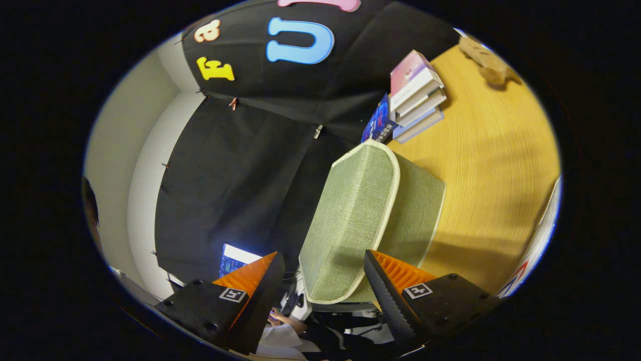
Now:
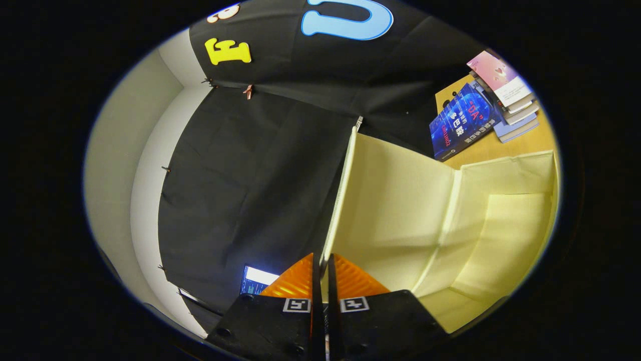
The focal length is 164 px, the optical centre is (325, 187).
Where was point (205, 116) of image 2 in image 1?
[198, 122]
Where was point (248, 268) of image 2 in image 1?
[226, 246]
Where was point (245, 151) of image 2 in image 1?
[229, 153]
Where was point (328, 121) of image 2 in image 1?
[294, 129]
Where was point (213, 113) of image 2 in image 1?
[205, 120]
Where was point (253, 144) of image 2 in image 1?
[235, 148]
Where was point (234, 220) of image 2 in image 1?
[218, 207]
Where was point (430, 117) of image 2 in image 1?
hidden
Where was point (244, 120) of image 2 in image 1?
[229, 128]
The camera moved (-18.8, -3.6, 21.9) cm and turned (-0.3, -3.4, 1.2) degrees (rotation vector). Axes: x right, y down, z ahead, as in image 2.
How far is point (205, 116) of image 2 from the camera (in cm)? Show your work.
Same point in image 1: (198, 122)
Lens distortion: too large to triangulate
Depth by eye ≈ 88.0 cm
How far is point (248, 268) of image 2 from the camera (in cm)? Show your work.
Same point in image 1: (226, 246)
Lens distortion: too large to triangulate
Depth by eye ≈ 62.5 cm
